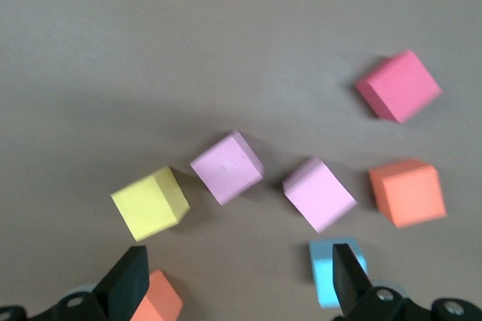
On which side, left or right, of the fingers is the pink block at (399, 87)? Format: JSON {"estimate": "right"}
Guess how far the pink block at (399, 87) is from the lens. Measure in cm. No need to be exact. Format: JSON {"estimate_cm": 36}
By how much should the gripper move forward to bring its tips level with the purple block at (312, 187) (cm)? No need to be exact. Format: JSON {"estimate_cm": 20}
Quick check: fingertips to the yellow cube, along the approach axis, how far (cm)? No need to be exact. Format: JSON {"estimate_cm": 21}
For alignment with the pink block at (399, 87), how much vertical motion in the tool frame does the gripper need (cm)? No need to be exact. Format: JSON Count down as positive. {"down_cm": -9}
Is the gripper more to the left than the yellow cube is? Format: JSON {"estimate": false}
